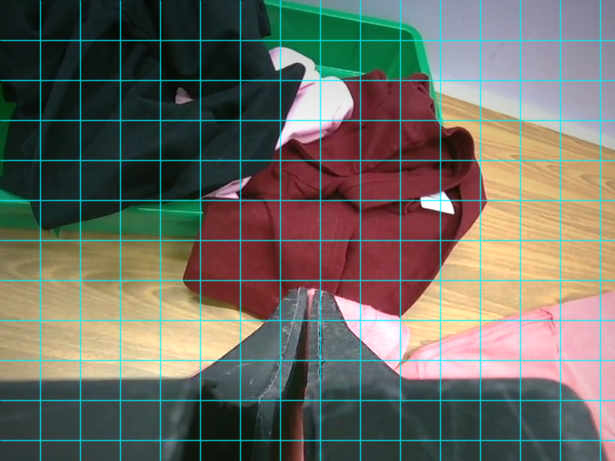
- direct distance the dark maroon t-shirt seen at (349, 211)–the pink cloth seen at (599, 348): 28 cm
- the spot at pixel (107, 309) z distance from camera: 32 cm
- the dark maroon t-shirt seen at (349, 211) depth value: 32 cm
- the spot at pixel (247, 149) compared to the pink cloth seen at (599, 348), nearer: the spot at pixel (247, 149)
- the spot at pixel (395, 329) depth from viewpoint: 18 cm
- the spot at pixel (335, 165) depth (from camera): 35 cm
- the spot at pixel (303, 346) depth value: 11 cm
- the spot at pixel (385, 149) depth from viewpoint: 34 cm
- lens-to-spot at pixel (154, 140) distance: 26 cm
